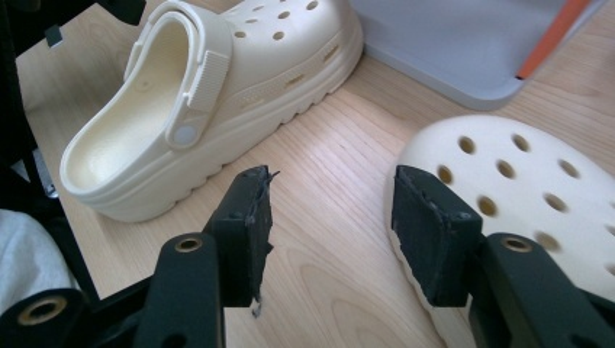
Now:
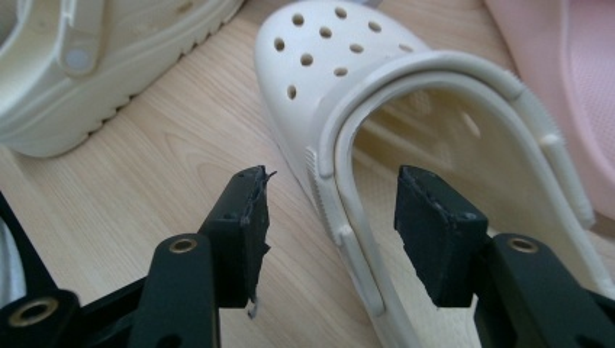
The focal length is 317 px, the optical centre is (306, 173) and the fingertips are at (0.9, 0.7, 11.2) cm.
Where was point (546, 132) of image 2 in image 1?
out of view
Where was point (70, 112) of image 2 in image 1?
[164, 183]
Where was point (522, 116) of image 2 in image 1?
out of view
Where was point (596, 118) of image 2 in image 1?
out of view
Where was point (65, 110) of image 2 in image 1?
[161, 182]
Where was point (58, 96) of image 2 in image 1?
[158, 168]
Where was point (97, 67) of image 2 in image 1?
[200, 140]
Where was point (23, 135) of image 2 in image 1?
[118, 204]
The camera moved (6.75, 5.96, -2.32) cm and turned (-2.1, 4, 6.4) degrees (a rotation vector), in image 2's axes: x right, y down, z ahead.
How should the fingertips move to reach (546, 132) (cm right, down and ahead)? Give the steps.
Match in image 1: out of view, so can't triangulate
Depth by eye ≈ 12.3 cm
Right of the camera = (x - centre x) × depth / focal length = (546 - 306) × 12.3 / 317 = 9.3 cm
Down from the camera = (y - centre y) × depth / focal length = (132 - 173) × 12.3 / 317 = -1.6 cm
From the fingertips = (right, down, depth) - fingertips = (9.3, -1.6, 12.3) - (0.9, 0.7, 11.2) = (8.4, -2.3, 1.1) cm
If I closed now, would that point be between the fingertips? no
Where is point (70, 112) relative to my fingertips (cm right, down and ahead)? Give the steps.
Match in image 1: (164, 183)
Lens distortion: small
Corrected for the turn = (164, 183) rotated by (2.1, -4, -6.4) degrees = (138, 189)
Disparity in y = 189 - 112 = 77 px
Pixels from centre = 189 - 173 = 16 px
Depth = (focal length × move down - pixels from centre × move ahead) / disparity = (317 × 5.96 - 16 × (-2.32)) / 77 = (1889.32 - (-37.12)) / 77 = 1926.44 / 77 = 25.0 cm
Right of the camera ≈ -18.9 cm
Down from the camera ≈ -4.9 cm
From the fingertips = (right, down, depth) - fingertips = (-18.9, -4.9, 25.0) - (0.9, 0.7, 11.2) = (-19.8, -5.6, 13.8) cm
If I closed now, would that point be between the fingertips? no
